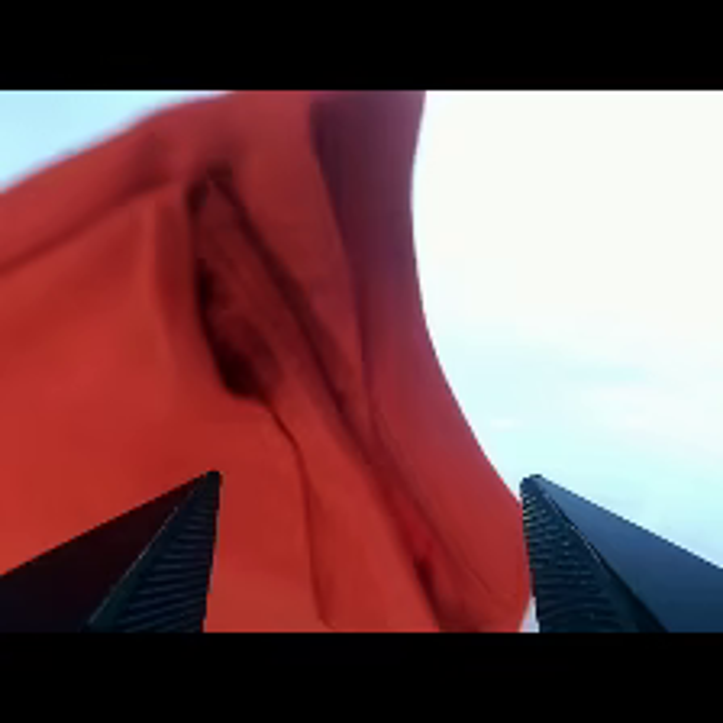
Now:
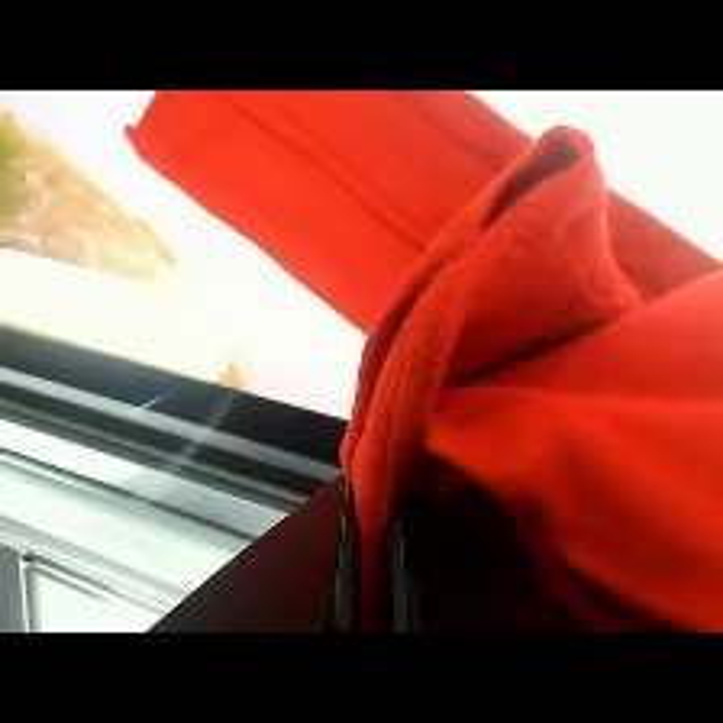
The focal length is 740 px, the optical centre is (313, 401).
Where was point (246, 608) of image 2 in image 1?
on the gripper
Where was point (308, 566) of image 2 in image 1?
on the gripper
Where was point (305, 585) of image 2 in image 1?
on the gripper
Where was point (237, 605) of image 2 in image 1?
on the gripper
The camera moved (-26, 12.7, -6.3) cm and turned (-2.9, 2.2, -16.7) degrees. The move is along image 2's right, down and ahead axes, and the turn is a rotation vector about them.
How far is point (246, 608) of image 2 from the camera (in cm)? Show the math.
Match in image 1: it moves with the camera, so can't triangulate
Estimated depth: about 10.9 cm
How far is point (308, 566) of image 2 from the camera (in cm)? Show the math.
Match in image 1: it moves with the camera, so can't triangulate
Estimated depth: about 12.5 cm
